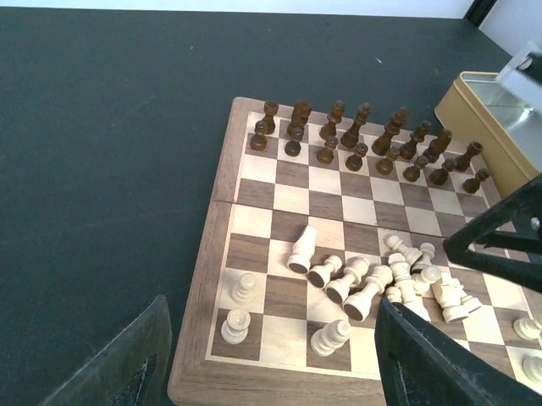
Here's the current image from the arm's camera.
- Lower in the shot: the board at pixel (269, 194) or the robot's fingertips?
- The robot's fingertips are lower in the shot.
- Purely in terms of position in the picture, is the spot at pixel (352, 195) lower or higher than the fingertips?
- In the picture, the spot at pixel (352, 195) appears higher than the fingertips.
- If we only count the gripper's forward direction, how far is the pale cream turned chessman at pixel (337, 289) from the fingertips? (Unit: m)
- 0.111 m in the pointing direction.
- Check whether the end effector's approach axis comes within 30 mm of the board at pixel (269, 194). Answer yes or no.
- No
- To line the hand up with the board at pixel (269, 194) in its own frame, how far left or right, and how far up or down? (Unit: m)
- To center the board at pixel (269, 194) on the tool axis, the gripper moves 0.005 m left and 0.044 m down.
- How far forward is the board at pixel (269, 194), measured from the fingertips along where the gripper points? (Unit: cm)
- Around 19.0 cm forward.
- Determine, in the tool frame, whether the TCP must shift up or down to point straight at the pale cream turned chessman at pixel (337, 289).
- In the tool frame, pointing straight at the pale cream turned chessman at pixel (337, 289) requires the gripper to move down.
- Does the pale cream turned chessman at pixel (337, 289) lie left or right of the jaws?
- Right for the pale cream turned chessman at pixel (337, 289).
